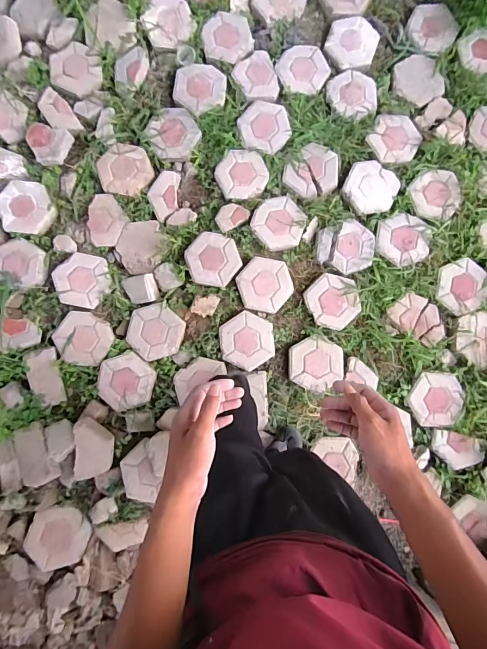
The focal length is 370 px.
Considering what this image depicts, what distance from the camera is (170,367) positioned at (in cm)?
141.2

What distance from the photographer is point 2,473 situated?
128.9cm

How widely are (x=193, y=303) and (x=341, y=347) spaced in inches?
22.75

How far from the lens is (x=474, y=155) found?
1.385 metres

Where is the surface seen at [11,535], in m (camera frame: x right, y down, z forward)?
(-0.809, 0.734, 1.334)

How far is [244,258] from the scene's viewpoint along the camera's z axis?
1.433 m

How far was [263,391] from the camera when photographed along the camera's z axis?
137.9 centimetres

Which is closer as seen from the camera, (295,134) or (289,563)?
(289,563)

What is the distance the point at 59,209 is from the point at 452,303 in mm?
1542

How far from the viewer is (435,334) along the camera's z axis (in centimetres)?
138.1

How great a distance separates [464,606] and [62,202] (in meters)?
1.595

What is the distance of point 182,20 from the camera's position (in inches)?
57.10

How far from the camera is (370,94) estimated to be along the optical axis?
143.1cm

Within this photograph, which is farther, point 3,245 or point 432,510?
point 3,245

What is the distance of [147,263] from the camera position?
144.8cm

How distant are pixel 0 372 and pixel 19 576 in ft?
2.329

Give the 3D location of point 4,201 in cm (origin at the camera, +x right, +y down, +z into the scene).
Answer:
(-92.8, -47.9, 144.4)

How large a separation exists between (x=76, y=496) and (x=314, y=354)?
100.3cm

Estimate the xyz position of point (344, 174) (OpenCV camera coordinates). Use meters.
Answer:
(0.394, -0.587, 1.433)

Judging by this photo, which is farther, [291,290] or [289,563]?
[291,290]

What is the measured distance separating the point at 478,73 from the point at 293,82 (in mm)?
699
